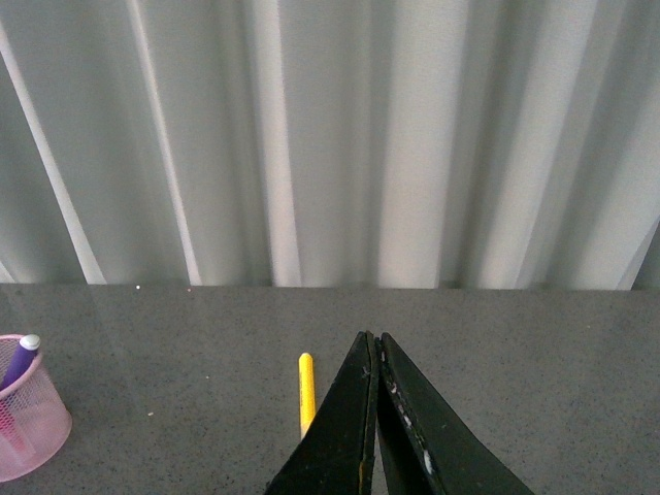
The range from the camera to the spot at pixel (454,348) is 50.6 cm.
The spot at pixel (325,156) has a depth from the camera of 52.6 cm.
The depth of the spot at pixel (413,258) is 59.2 cm.
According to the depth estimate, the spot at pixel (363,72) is 49.1 cm from the camera.
